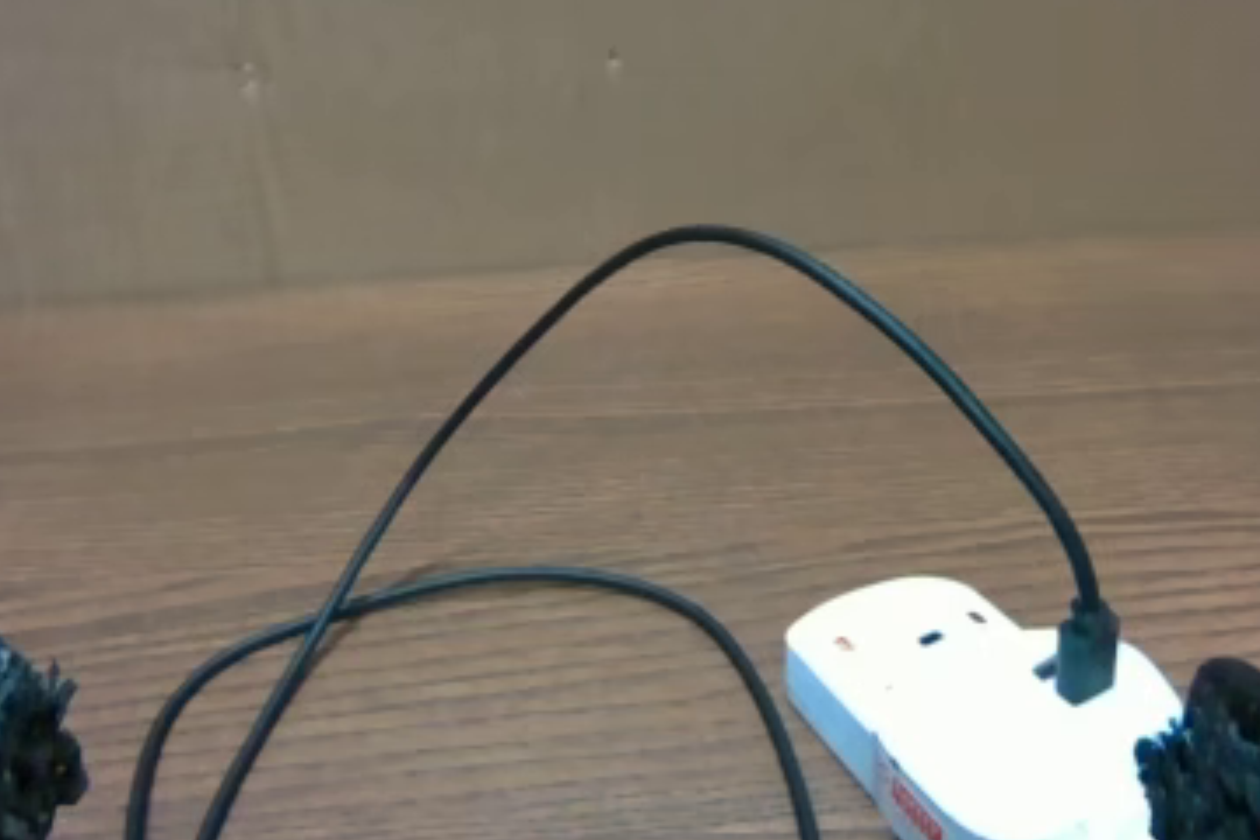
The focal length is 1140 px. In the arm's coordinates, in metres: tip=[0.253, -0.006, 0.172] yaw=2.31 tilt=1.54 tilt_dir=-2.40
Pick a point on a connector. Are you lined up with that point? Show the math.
Connector: pixel (1086, 631)
Where the gripper would land if it went straight down: below the picture
Offset right in the picture: about 0.095 m
Offset up in the picture: about 0.126 m
Picture right, in the arm's axes = (cos(yaw), sin(yaw)) = (cos(2.31), sin(2.31)) = (-0.674, 0.739)
Picture up, in the arm's axes = (-sin(yaw), cos(yaw)) = (-0.739, -0.674)
Move = offset right * picture right + offset up * picture up = 0.095 * (-0.674, 0.739) + 0.126 * (-0.739, -0.674) = (-0.157, -0.015) m
Target = tip + move = (0.253, -0.006) + (-0.157, -0.015) = (0.096, -0.021) m
Distance to move = sqrt((-0.157)^2 + (-0.015)^2) = 0.158 m
Lined up (within 0.02 m)? 0.158 >= 0.02, so no
